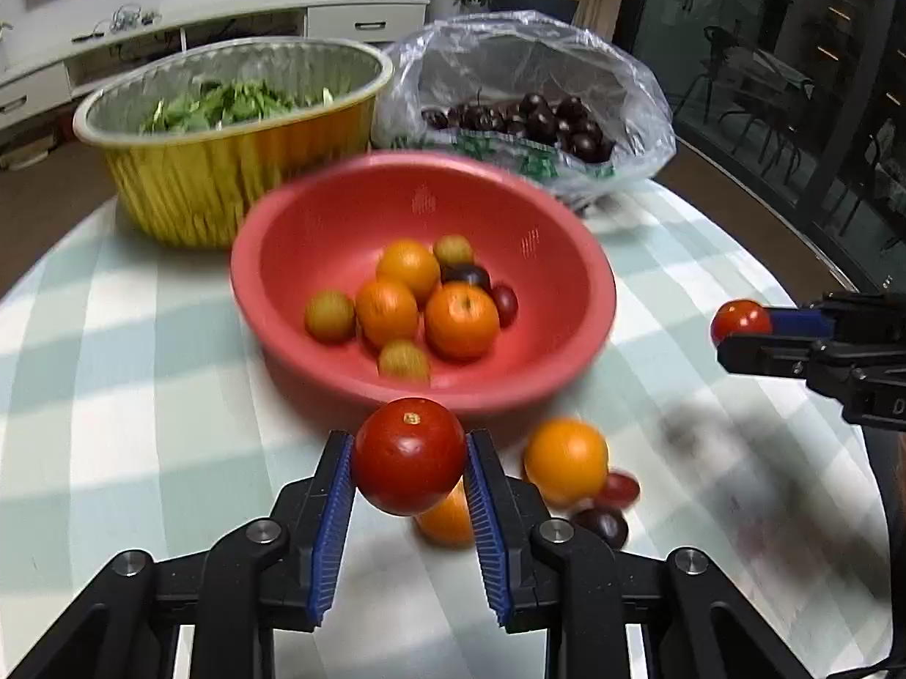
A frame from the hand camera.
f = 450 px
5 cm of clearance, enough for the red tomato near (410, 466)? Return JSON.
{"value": true}
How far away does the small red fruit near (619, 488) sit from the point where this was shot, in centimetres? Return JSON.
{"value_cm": 19}
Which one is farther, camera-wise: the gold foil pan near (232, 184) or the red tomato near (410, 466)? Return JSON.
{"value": "gold foil pan"}
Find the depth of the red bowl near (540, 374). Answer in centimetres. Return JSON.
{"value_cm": 17}
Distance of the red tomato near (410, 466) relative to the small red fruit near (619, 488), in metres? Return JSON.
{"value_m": 0.14}
